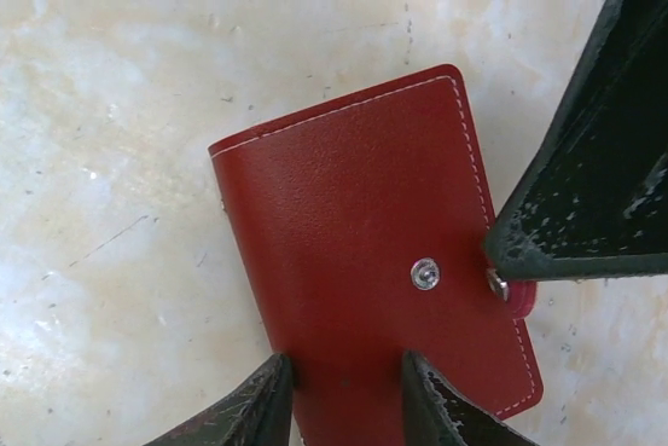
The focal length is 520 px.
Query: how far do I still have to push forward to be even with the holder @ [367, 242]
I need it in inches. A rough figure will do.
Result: 1 inch.
